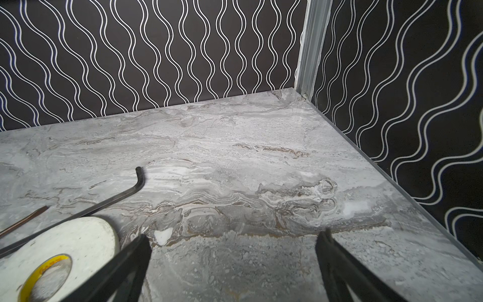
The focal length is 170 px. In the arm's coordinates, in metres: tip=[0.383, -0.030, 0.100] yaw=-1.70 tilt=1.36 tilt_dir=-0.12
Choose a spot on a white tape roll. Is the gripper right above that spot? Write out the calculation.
White tape roll: at (59, 251)
Where the gripper would land: (238, 290)
Offset right in the image ≈ -0.189 m
Offset up in the image ≈ 0.034 m
Image right, in the arm's axes = (cos(yaw), sin(yaw)) = (cos(-1.70), sin(-1.70)) = (-0.129, -0.992)
Image up, in the arm's axes = (-sin(yaw), cos(yaw)) = (0.992, -0.129)
Move = offset right × image right + offset up × image up = -0.189 × (-0.129, -0.992) + 0.034 × (0.992, -0.129) = (0.058, 0.183) m
Target = tip + move = (0.383, -0.030) + (0.058, 0.183) = (0.441, 0.153) m
Distance to move = √(0.058² + 0.183²) = 0.192 m
Lined up (within 0.02 m)? 0.192 ≥ 0.02, so no
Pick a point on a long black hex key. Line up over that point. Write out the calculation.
Long black hex key: at (117, 198)
Where the gripper would land: (238, 290)
Offset right in the image ≈ -0.160 m
Offset up in the image ≈ 0.096 m
Image right, in the arm's axes = (cos(yaw), sin(yaw)) = (cos(-1.70), sin(-1.70)) = (-0.129, -0.992)
Image up, in the arm's axes = (-sin(yaw), cos(yaw)) = (0.992, -0.129)
Move = offset right × image right + offset up × image up = -0.160 × (-0.129, -0.992) + 0.096 × (0.992, -0.129) = (0.116, 0.146) m
Target = tip + move = (0.383, -0.030) + (0.116, 0.146) = (0.499, 0.116) m
Distance to move = √(0.116² + 0.146²) = 0.186 m
Lined up to begin with (within 0.02 m)? 0.186 ≥ 0.02, so no
